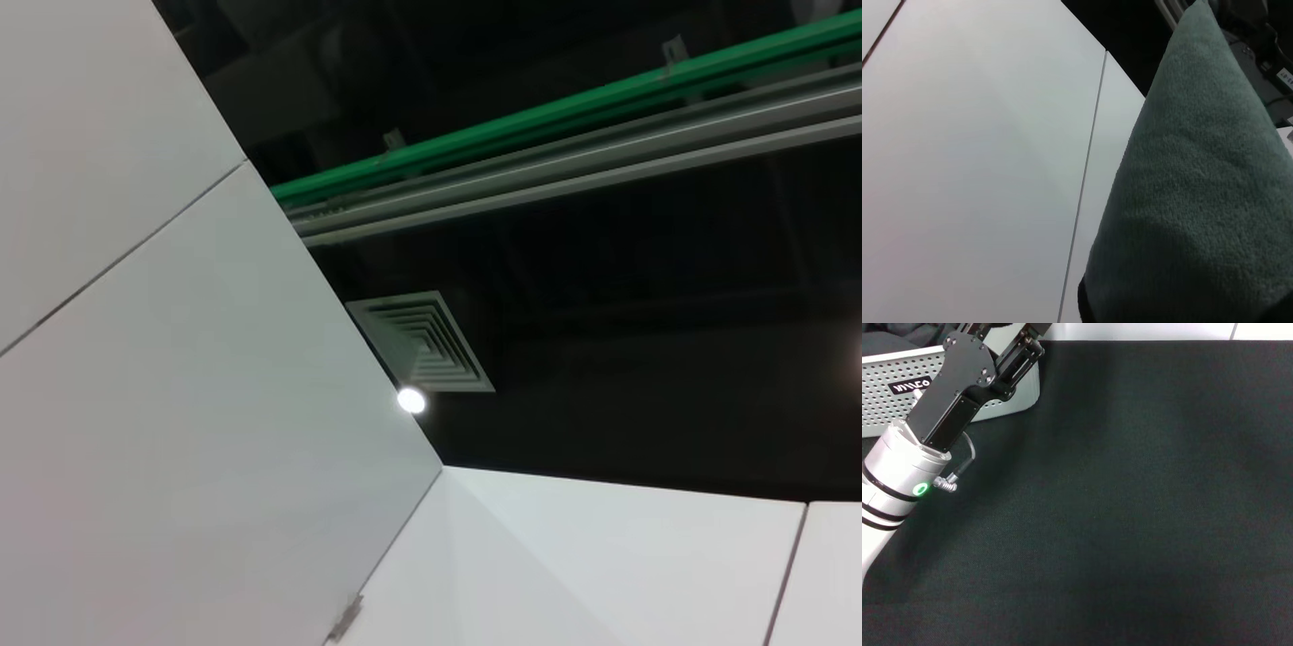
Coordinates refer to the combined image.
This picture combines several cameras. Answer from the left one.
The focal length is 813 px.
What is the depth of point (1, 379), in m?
0.606
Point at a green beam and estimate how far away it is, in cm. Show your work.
Position in the image: (593, 100)
Opposite edges: (565, 98), (575, 131)
Size in pixels = √((575 − 565)² + (131 − 98)²) = 34 px
True size ≈ 8.9 cm
Distance from the camera = focal length × true size ÷ size in pixels = 813 × 8.9 ÷ 34 = 212.8 cm
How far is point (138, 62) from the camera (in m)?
0.678
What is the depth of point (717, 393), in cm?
256.7
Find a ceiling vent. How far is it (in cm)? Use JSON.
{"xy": [420, 344], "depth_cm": 334.6}
